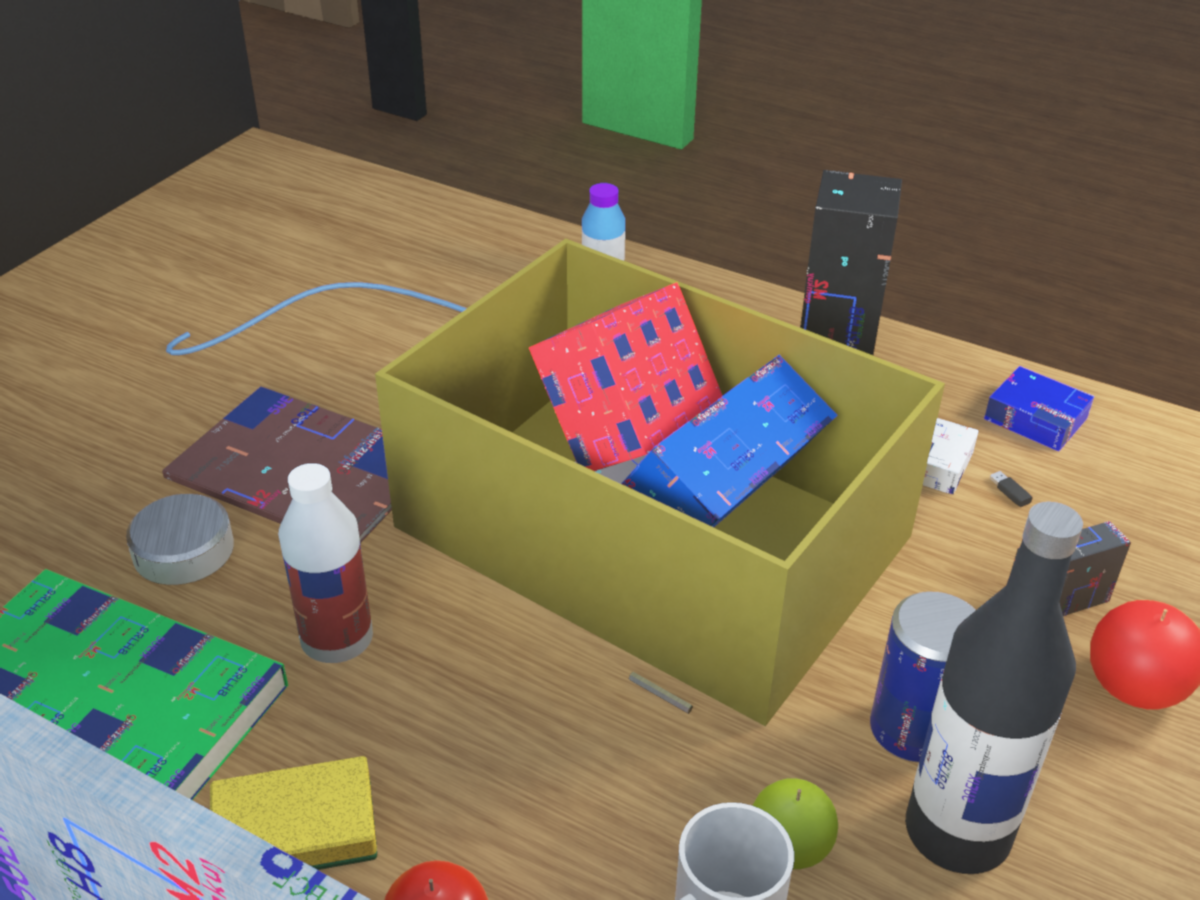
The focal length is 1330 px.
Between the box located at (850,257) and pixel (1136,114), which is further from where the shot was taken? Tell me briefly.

Farther: pixel (1136,114)

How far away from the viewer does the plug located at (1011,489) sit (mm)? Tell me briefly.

Roughly 1218 millimetres from the viewpoint.

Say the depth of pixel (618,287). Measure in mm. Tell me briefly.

It's roughly 1225 millimetres from the lens.

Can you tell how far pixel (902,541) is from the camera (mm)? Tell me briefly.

About 1163 millimetres.

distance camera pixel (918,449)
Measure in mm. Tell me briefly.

1085 millimetres or so.

